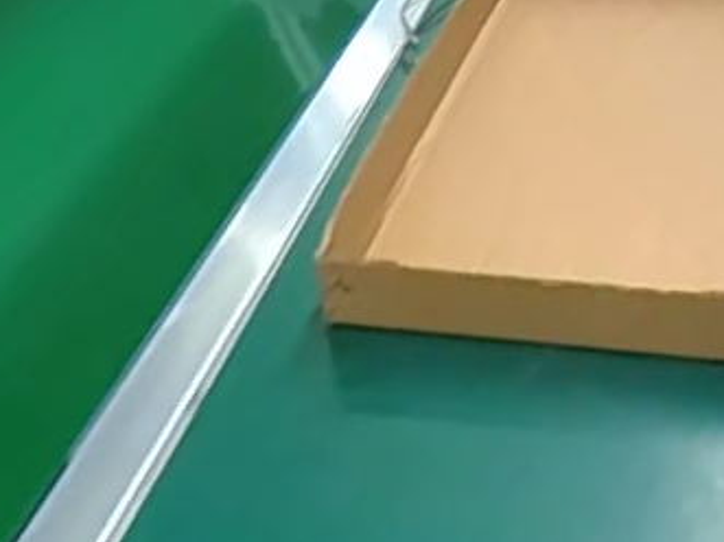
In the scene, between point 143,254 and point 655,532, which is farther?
point 143,254

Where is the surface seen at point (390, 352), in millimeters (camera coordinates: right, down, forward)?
(15, 42, 640)

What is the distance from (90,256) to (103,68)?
169mm

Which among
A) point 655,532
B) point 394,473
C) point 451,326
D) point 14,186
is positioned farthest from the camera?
point 14,186

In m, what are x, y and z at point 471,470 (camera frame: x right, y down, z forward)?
(0.050, 0.092, 0.564)

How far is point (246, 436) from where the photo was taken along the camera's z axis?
61.5 centimetres

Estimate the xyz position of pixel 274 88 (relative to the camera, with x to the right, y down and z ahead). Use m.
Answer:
(-0.079, -0.169, 1.169)

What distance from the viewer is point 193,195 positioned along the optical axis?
1.173 meters

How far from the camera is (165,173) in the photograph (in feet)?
3.829

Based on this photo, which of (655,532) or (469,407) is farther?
(469,407)

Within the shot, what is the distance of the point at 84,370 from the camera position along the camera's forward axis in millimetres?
1160

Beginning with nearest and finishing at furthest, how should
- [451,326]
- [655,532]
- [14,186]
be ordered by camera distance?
[655,532] → [451,326] → [14,186]

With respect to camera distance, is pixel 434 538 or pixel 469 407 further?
pixel 469 407

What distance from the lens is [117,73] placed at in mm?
1156

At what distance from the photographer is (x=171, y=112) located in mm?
1163

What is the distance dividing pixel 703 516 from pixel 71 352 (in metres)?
0.750

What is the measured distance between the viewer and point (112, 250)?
3.821ft

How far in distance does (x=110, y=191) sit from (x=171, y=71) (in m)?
0.121

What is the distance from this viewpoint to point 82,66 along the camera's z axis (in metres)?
1.161

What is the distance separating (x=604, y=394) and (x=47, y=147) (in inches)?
27.34

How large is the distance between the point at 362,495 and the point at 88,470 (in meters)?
0.136

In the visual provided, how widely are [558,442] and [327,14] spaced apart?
0.674 meters

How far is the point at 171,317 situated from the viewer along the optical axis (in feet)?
2.286
